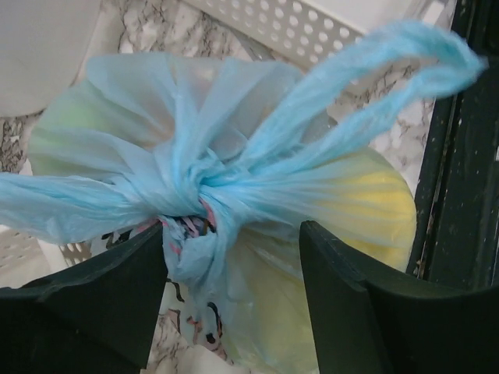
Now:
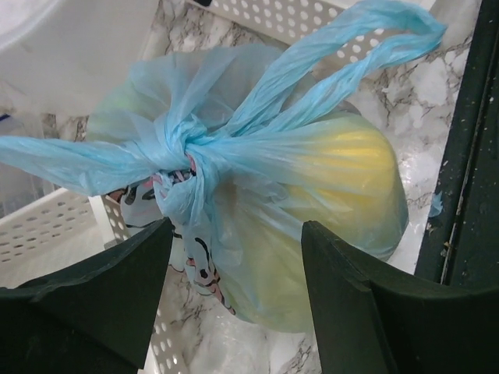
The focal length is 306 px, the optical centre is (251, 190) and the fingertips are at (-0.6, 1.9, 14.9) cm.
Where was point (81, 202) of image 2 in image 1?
[23, 238]
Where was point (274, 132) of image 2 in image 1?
[298, 170]
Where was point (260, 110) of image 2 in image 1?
[279, 141]
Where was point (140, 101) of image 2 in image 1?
[118, 117]
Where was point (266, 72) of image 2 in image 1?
[288, 96]
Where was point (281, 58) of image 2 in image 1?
[306, 81]
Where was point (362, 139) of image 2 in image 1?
[386, 181]
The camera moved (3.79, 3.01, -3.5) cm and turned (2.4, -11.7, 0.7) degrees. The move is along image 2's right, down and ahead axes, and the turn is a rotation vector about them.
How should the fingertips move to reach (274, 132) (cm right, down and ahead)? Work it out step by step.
Match in image 1: (298, 170)
Lens distortion: small
Corrected for the turn = (298, 170) rotated by (-2.4, 11.7, -0.7) degrees = (365, 181)
Disparity in x = 365 - 274 = 91 px
Pixels from centre = 365 - 251 = 114 px
Depth = (focal length * move right - pixels from centre * move ahead) / disparity = (306 * 3.79 - 114 * (-3.5)) / 91 = (1159.74 - (-399)) / 91 = 1558.74 / 91 = 17.1 cm
Right of the camera = (x - centre x) * depth / focal length = (274 - 251) * 17.1 / 306 = 1.3 cm
Down from the camera = (y - centre y) * depth / focal length = (132 - 190) * 17.1 / 306 = -3.2 cm
Offset = (right, down, depth) - fingertips = (1.3, -3.2, 17.1) - (-0.6, 1.9, 14.9) = (1.9, -5.1, 2.2) cm
Between the fingers? no
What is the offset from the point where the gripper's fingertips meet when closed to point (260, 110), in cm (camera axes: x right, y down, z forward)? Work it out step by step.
Match in image 1: (279, 141)
Lens distortion: small
Corrected for the turn = (279, 141) rotated by (-2.4, 11.7, -0.7) degrees = (343, 152)
Disparity in x = 343 - 260 = 83 px
Pixels from centre = 343 - 251 = 92 px
Depth = (focal length * move right - pixels from centre * move ahead) / disparity = (306 * 3.79 - 92 * (-3.5)) / 83 = (1159.74 - (-322)) / 83 = 1481.74 / 83 = 17.9 cm
Right of the camera = (x - centre x) * depth / focal length = (260 - 251) * 17.9 / 306 = 0.5 cm
Down from the camera = (y - centre y) * depth / focal length = (110 - 190) * 17.9 / 306 = -4.7 cm
Offset = (right, down, depth) - fingertips = (0.5, -4.7, 17.9) - (-0.6, 1.9, 14.9) = (1.1, -6.6, 3.0) cm
Between the fingers? no
